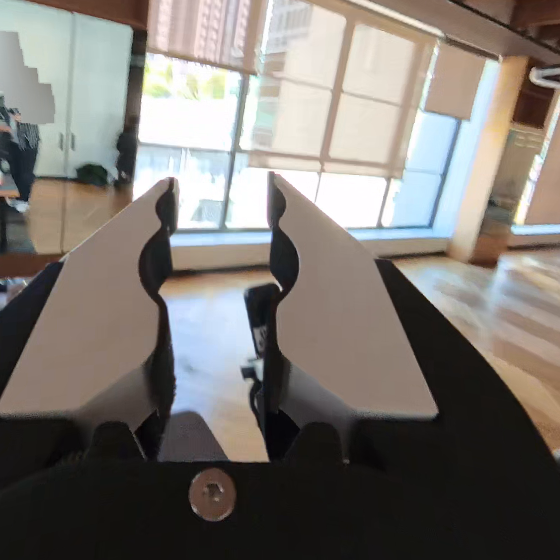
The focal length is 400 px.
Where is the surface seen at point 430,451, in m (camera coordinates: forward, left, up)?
(0.067, -0.020, -0.023)

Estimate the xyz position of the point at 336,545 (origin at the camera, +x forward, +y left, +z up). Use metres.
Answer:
(0.053, -0.005, -0.029)

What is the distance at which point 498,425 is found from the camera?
0.233 ft

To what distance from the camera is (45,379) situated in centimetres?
6.7

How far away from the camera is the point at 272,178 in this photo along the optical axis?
0.135 m

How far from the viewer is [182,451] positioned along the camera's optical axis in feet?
1.828

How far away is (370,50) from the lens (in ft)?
13.851

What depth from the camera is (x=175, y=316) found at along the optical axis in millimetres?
2993

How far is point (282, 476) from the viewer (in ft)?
0.188

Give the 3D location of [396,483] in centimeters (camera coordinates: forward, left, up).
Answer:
(5.9, -1.4, -2.5)

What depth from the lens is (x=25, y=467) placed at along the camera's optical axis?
57mm

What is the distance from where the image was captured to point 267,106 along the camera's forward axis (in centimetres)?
379.7
